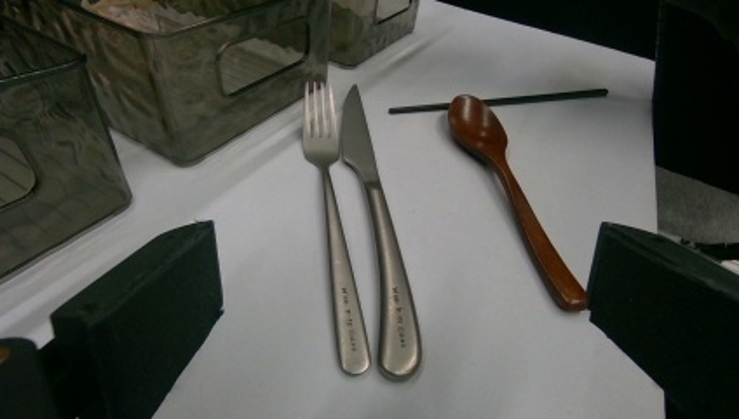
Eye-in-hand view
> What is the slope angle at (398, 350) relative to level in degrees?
5
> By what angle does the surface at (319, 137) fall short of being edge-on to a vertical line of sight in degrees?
87
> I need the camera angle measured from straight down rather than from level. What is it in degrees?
45
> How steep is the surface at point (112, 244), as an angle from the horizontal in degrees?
0
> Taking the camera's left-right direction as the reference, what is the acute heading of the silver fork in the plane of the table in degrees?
82
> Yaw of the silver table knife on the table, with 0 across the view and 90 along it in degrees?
81
